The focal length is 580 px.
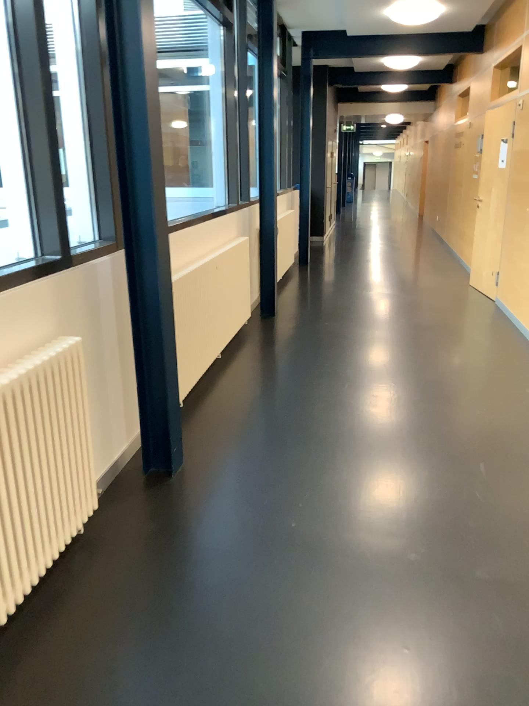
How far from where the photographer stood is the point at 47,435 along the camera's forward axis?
79.2 inches

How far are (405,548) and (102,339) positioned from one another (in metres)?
1.61

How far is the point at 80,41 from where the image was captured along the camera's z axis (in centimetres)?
260

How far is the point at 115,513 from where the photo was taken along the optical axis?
101 inches

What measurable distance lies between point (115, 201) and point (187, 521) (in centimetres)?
154

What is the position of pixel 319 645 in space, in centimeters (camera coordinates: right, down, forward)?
(18, 95, 185)

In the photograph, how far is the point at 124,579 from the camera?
2.15 meters

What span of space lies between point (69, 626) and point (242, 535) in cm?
75

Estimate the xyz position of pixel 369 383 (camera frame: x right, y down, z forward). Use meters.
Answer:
(0.73, 0.26, 4.01)

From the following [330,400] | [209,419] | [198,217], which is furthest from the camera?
[198,217]

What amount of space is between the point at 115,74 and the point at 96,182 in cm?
48

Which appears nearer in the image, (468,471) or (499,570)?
(499,570)

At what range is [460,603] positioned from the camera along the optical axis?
2.02m

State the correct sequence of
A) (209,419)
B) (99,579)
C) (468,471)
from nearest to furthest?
1. (99,579)
2. (468,471)
3. (209,419)

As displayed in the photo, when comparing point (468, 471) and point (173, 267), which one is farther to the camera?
point (173, 267)

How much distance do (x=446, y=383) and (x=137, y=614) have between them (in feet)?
8.89

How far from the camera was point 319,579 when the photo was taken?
214cm

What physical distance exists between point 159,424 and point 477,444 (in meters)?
1.69

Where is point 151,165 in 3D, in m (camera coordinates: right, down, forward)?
(-0.48, -0.77, 2.52)

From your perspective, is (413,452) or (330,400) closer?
(413,452)

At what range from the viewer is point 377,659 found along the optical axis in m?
1.80

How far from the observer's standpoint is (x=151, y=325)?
8.82ft

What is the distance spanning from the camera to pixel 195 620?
1950 mm
